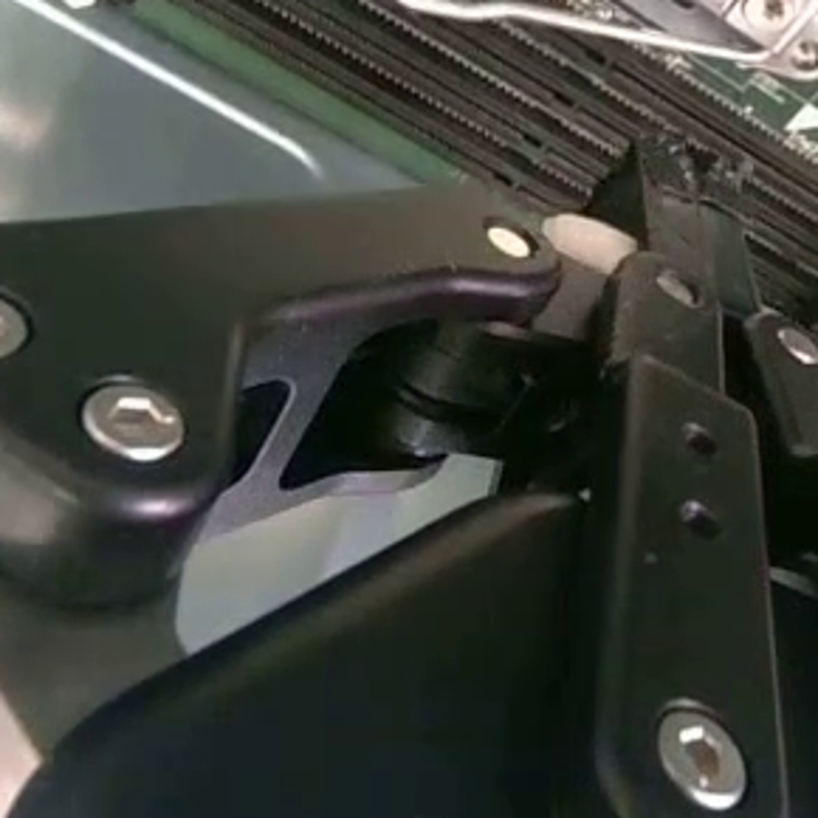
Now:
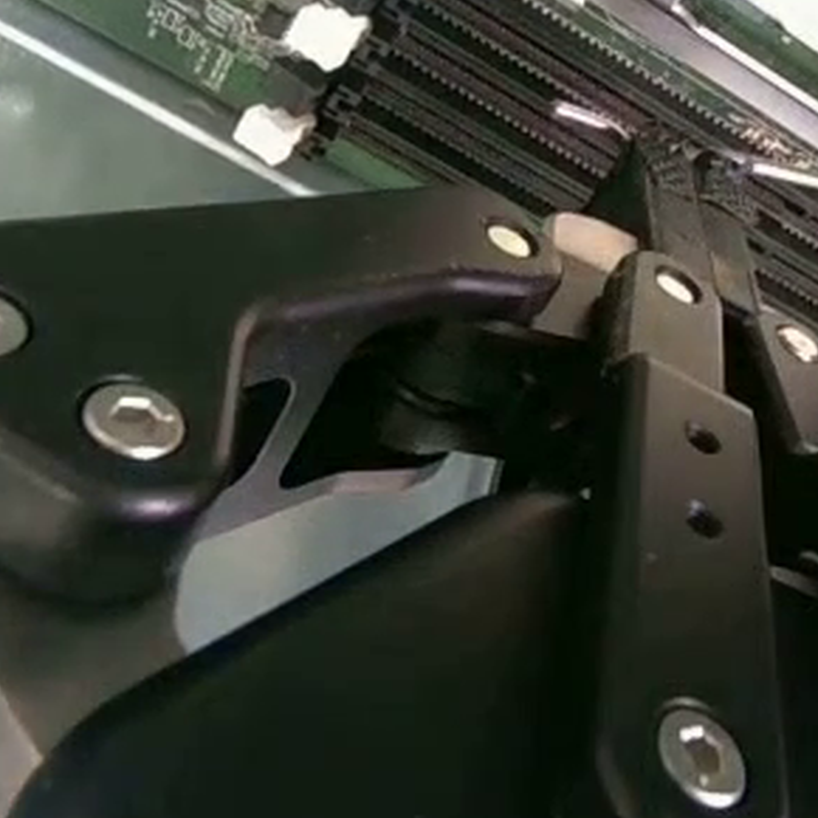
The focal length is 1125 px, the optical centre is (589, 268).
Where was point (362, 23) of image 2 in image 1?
out of view
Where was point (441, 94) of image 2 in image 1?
out of view
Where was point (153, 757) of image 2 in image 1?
on the gripper
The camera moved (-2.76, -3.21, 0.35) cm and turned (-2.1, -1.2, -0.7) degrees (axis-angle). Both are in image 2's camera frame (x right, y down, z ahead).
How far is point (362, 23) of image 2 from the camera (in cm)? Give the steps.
Same point in image 1: out of view, so can't triangulate
Estimated depth: about 15.5 cm
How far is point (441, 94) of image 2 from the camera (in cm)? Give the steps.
Same point in image 1: out of view, so can't triangulate
Estimated depth: about 17.6 cm
